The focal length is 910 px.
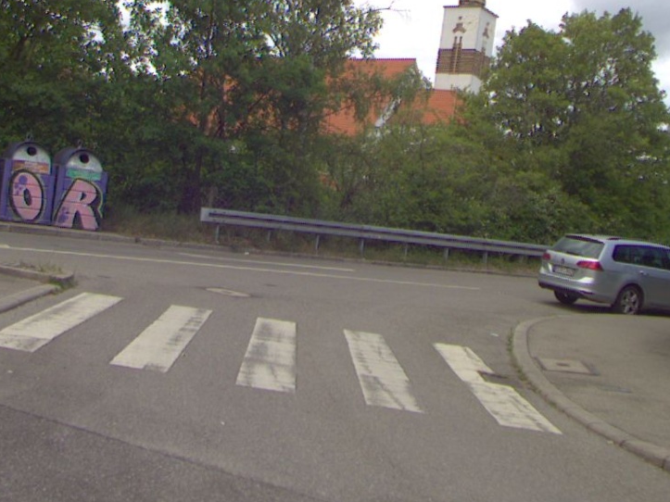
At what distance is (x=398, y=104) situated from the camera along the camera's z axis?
24538 millimetres

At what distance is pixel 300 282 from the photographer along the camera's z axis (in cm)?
1627

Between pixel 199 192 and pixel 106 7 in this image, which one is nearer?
pixel 106 7

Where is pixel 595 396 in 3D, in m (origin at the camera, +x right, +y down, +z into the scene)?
(2.45, 1.31, 9.01)

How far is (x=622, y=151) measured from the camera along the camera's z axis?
3239cm

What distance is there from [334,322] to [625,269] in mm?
8155

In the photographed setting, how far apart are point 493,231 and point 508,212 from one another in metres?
0.68

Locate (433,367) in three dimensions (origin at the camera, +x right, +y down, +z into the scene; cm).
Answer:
(100, 114, 967)

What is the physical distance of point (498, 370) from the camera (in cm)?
1006

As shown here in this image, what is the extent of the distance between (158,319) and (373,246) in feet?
45.8

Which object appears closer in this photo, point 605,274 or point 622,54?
point 605,274

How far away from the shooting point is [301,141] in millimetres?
22280

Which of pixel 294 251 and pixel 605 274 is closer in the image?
pixel 605 274

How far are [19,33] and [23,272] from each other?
1083 centimetres

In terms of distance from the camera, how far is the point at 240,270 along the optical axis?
16.7 m

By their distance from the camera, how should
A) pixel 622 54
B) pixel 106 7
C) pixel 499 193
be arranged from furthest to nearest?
pixel 622 54
pixel 499 193
pixel 106 7

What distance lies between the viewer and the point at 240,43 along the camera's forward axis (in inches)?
810

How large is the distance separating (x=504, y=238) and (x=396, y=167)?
12.0 feet

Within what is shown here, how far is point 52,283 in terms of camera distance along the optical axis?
10.9 metres

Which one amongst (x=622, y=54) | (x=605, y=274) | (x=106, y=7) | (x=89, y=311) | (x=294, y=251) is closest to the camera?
(x=89, y=311)

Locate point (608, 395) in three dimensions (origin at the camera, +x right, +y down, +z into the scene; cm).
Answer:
(257, 131, 901)

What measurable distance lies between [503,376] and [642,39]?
22102 millimetres

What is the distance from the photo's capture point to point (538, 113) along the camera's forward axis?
2929 cm
